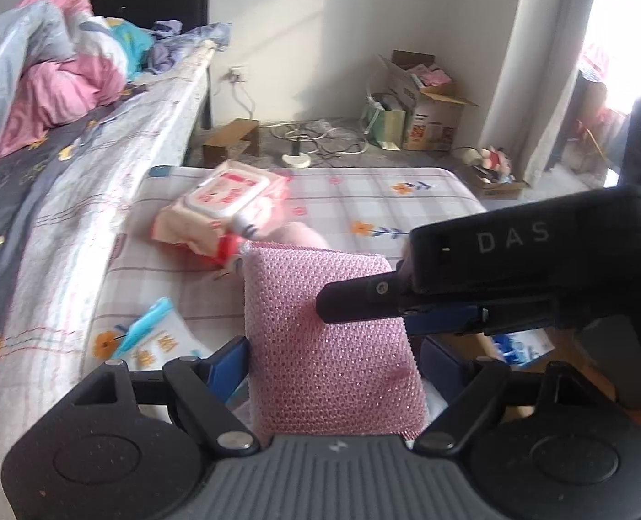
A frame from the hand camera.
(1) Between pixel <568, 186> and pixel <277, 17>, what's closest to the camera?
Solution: pixel <277, 17>
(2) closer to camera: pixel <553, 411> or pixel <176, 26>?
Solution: pixel <553, 411>
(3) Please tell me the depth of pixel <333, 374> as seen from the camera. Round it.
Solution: about 0.13 meters
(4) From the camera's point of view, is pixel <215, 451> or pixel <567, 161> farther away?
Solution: pixel <567, 161>
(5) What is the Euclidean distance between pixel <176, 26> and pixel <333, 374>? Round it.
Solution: about 1.62 meters
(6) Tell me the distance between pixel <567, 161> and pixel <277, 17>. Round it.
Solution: about 2.03 meters
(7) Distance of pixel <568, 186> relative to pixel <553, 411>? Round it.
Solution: about 2.17 meters
